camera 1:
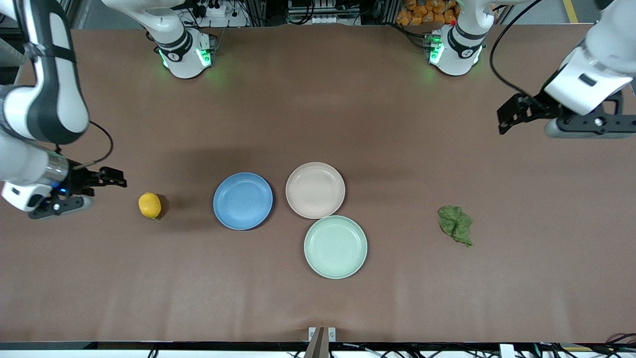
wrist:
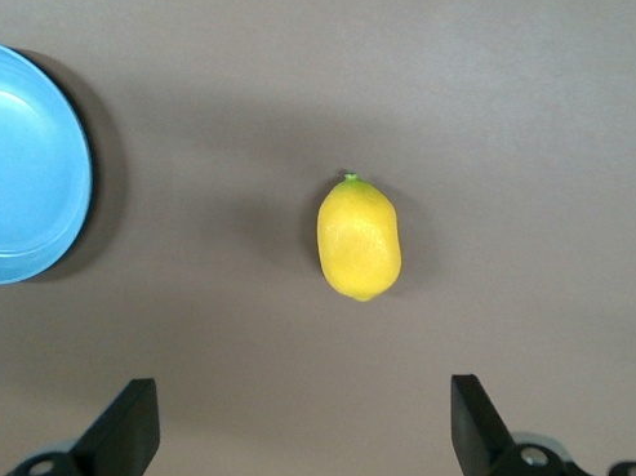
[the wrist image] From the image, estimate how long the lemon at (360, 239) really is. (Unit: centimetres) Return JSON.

{"estimate_cm": 9.2}

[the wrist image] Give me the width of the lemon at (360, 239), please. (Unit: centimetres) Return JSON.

{"estimate_cm": 5.7}

